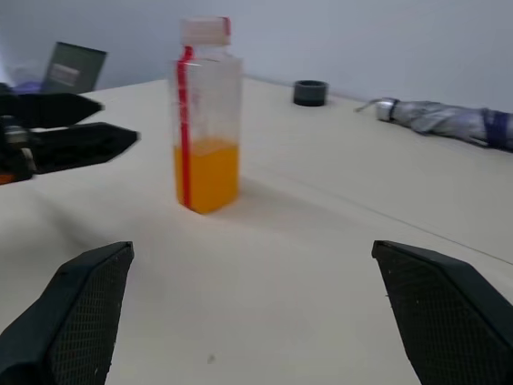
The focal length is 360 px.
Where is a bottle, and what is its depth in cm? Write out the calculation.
Location: (206, 119)
Endpoints: (208, 18), (208, 213)
Apparent size = 213 - 18 = 195 px
True size ~ 16.7 cm
Distance = focal length * true size / apparent size = 360 * 16.7 / 195 = 30.8 cm
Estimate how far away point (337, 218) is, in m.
0.34
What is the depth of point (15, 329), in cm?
6.2
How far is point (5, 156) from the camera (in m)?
0.23
